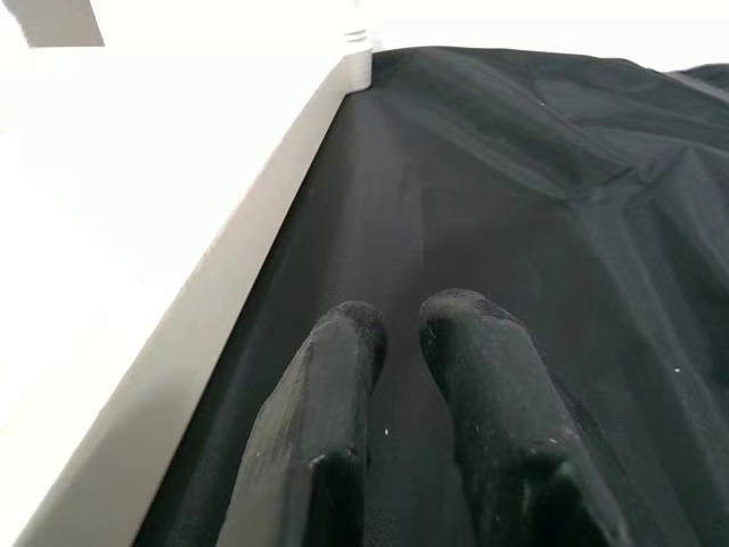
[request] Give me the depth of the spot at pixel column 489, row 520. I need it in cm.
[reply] 6.0
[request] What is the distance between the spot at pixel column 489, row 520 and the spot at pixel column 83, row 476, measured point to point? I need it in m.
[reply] 0.086
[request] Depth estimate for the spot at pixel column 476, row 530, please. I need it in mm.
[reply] 63
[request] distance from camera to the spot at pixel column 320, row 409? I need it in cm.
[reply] 6.5
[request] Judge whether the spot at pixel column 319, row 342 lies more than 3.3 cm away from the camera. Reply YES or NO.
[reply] YES.
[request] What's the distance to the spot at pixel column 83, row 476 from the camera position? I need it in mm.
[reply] 99
